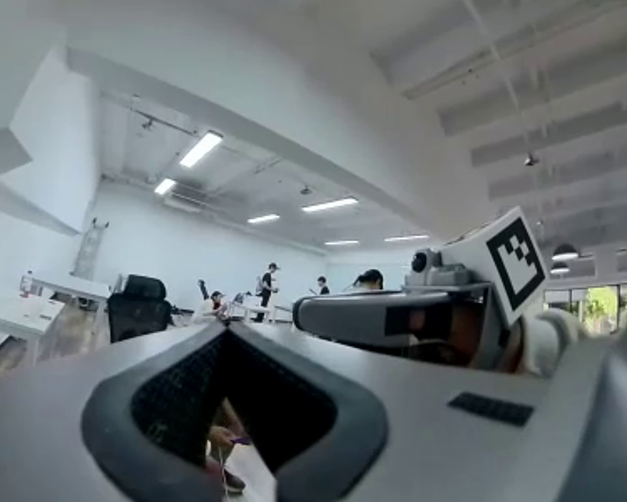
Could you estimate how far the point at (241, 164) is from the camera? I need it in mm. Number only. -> 3678
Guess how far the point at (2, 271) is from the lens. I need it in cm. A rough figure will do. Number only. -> 102
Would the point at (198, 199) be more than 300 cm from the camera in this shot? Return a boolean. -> true
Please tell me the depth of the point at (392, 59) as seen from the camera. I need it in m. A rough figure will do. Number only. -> 2.13
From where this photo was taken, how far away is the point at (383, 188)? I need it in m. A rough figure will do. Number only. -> 2.12
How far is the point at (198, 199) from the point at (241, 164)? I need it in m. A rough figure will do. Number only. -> 1.36
